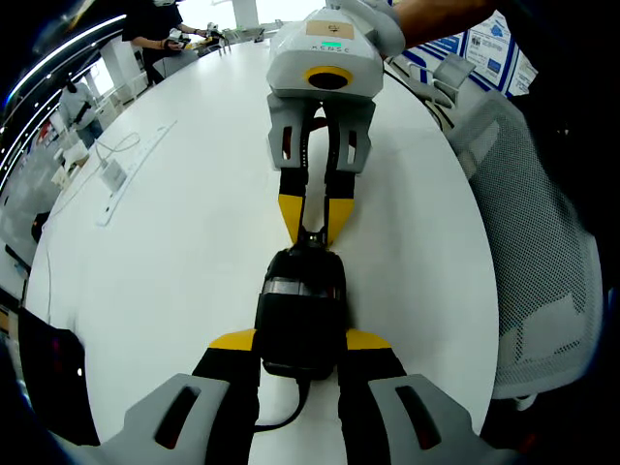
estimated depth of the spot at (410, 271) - 19 centimetres
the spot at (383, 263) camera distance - 19 centimetres
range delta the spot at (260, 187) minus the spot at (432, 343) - 9 centimetres
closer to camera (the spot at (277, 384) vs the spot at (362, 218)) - The spot at (277, 384)
